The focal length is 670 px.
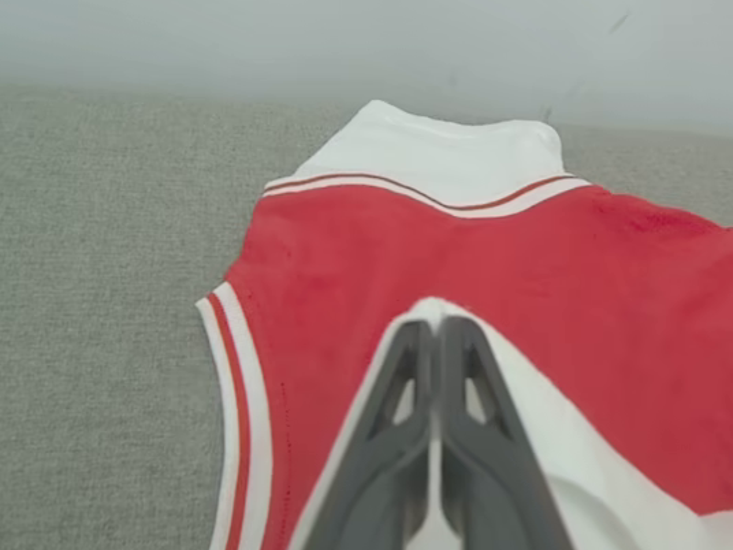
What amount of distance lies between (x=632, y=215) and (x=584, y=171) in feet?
0.18

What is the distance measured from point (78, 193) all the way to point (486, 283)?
16.9cm

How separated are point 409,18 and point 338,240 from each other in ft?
0.90

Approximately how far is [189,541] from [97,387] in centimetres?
6.0

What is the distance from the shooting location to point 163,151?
311mm

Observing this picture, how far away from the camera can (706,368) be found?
0.26 m

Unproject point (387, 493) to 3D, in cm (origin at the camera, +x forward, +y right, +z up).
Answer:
(7.2, 0.2, -2.3)

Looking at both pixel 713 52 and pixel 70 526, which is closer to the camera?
pixel 70 526

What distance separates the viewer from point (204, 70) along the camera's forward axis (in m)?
0.49

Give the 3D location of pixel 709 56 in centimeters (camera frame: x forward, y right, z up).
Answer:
(51.9, 27.8, 17.8)

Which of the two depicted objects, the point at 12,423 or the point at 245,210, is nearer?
the point at 12,423

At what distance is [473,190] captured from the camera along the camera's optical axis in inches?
12.26

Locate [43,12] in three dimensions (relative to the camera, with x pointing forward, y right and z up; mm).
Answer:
(447, -210, 171)

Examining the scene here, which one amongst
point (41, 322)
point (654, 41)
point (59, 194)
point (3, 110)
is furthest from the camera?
point (654, 41)

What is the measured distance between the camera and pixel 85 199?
27.9 cm

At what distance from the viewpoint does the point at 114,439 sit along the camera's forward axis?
0.690ft

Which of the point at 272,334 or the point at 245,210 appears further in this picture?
the point at 245,210

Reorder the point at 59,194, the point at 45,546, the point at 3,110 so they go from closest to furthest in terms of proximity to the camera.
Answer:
the point at 45,546, the point at 59,194, the point at 3,110

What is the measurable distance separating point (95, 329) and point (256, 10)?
0.980 ft

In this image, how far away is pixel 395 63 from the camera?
499mm

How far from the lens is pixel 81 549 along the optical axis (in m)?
0.19

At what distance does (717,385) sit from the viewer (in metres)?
0.25

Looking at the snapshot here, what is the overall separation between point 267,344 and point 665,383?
151 millimetres
